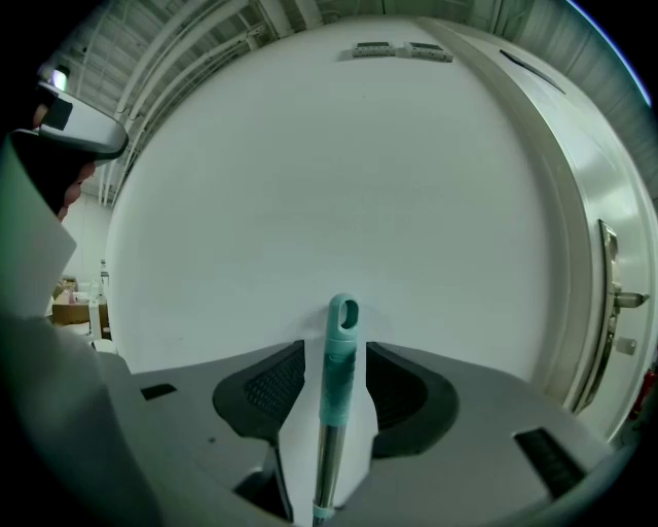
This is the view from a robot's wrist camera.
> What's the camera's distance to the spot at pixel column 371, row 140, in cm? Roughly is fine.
approximately 13 cm
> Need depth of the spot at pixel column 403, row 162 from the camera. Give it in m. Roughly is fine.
approximately 0.12 m
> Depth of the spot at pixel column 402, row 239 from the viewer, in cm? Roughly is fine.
approximately 12 cm
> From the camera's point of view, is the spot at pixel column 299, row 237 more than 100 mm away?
yes
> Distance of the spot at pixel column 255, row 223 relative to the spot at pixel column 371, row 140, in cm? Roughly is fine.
approximately 15 cm
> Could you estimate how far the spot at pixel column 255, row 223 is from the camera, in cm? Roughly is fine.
approximately 15 cm
